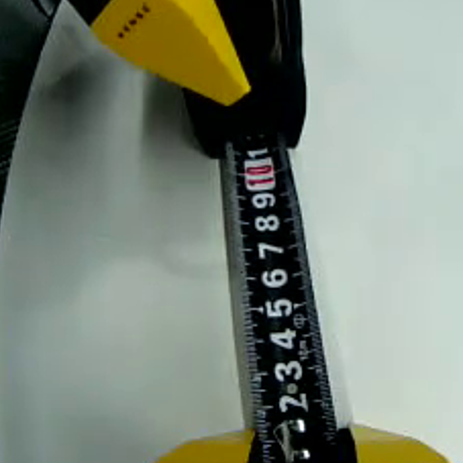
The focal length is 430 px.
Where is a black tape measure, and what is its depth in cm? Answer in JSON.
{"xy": [288, 394], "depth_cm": 12.0}
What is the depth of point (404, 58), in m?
0.191
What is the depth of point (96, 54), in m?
0.207
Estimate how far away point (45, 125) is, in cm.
18.7
